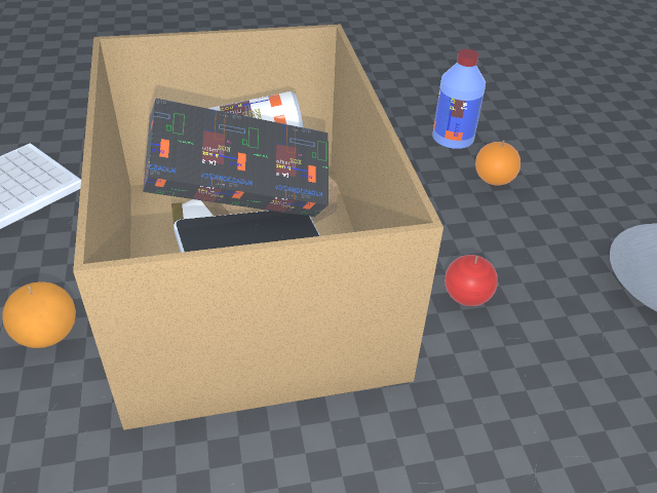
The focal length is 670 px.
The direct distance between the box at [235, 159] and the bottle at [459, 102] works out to 43.4 cm.
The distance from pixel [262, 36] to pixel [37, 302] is 41.0 cm.
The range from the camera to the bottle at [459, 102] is 99.6 cm.
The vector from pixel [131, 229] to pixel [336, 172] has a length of 29.1 cm.
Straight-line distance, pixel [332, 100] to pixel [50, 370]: 49.0 cm.
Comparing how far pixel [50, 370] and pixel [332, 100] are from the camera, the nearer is pixel [50, 370].
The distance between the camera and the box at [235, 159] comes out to 69.9 cm.
